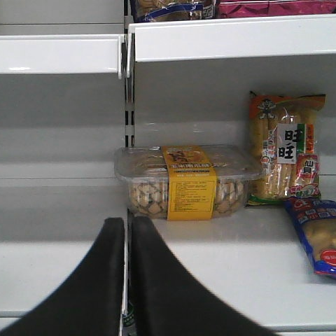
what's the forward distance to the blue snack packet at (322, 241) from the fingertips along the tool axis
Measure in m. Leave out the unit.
0.287
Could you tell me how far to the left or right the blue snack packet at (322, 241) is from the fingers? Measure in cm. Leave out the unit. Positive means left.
-26.4
